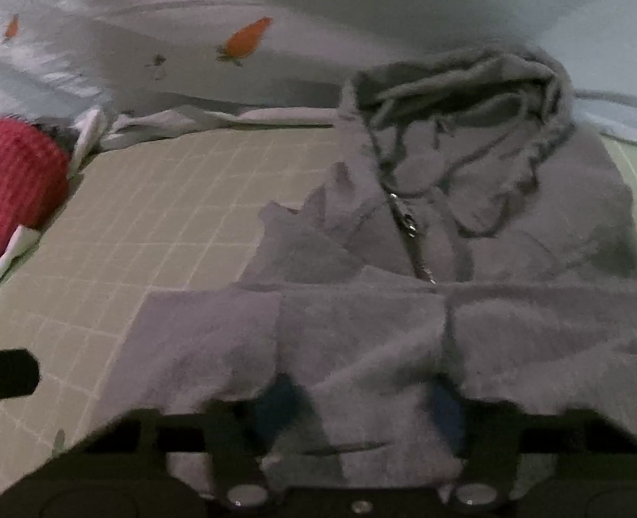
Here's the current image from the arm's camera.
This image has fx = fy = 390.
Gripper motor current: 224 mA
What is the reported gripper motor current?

224 mA

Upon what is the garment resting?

The garment is resting on a surface marked with a grid of light lines.

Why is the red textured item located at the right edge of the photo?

It is at the left edge.

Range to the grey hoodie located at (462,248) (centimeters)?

20.7

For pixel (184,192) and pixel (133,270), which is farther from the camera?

pixel (184,192)

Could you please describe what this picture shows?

A grey hooded garment with a zip lies folded on a pale gridded surface, with printed fabric behind it, a red textured item at the left and dark gripper parts in the foreground.

